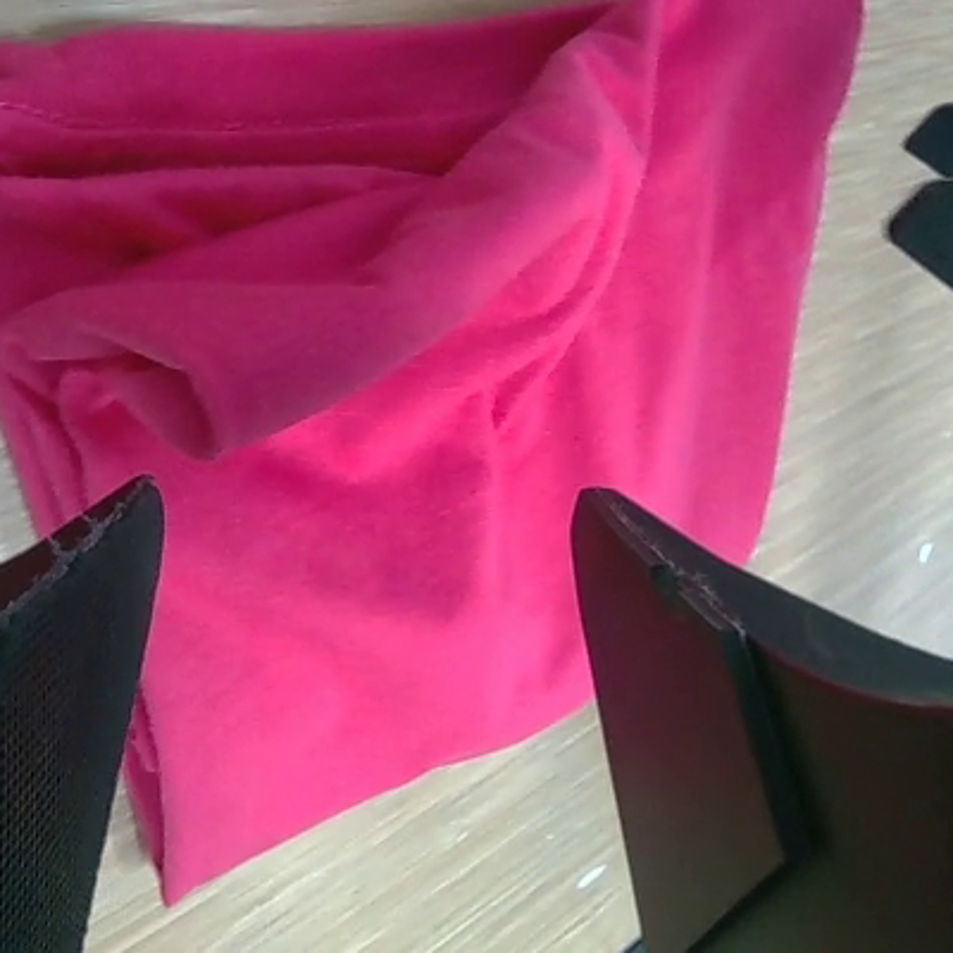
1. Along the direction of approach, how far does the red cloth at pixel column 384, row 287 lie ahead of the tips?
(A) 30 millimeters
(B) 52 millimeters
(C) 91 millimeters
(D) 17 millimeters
A
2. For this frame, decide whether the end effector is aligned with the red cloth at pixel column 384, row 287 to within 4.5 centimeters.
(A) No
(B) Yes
B
